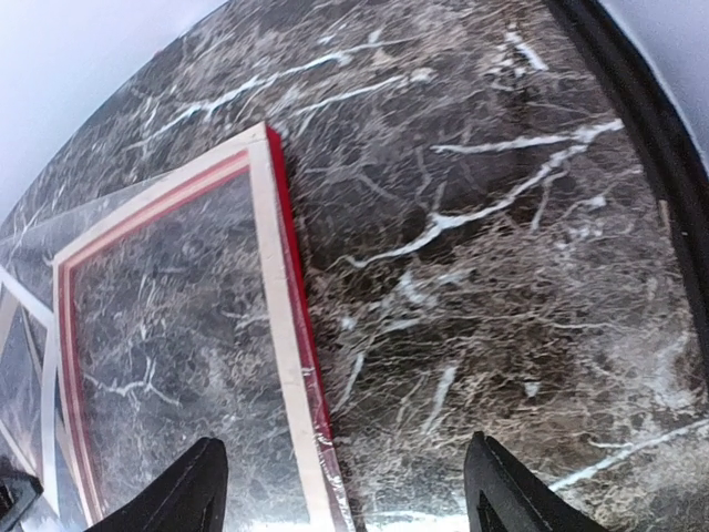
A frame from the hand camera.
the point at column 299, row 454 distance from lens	20.2 cm
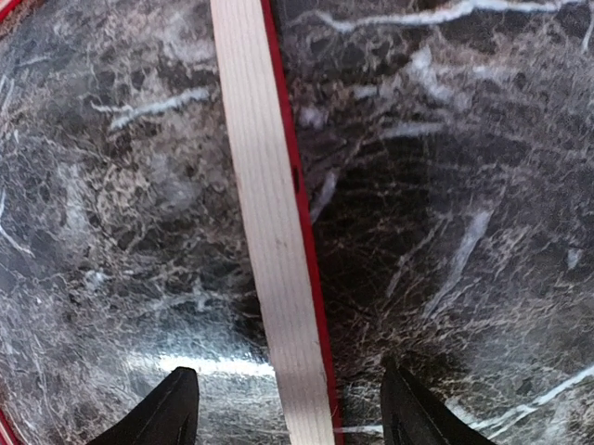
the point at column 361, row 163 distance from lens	9.9 cm
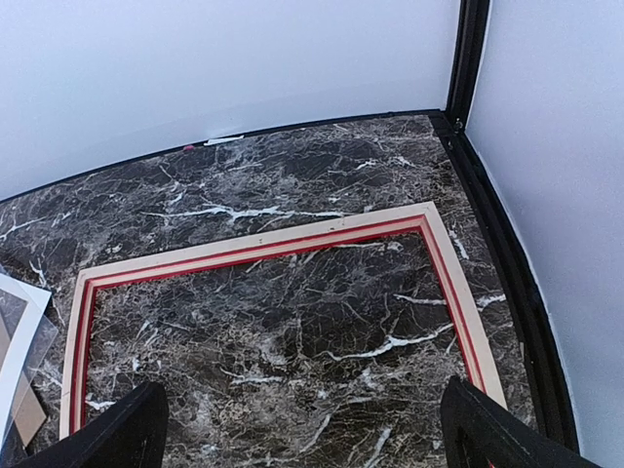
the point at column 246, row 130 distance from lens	50.0 cm
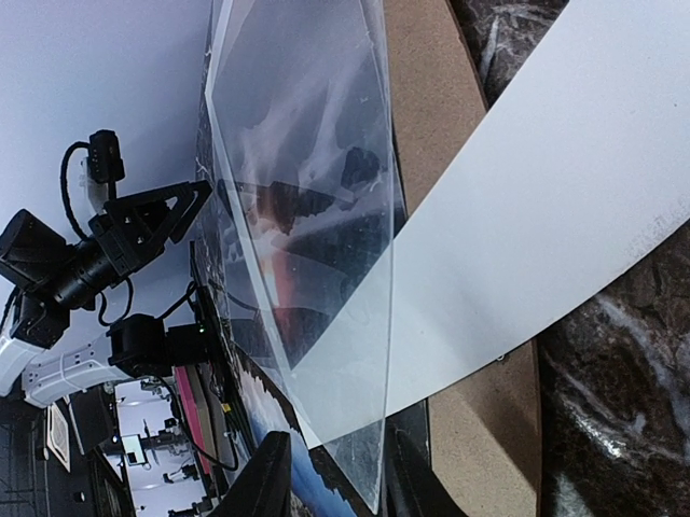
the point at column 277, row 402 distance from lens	27.1 cm
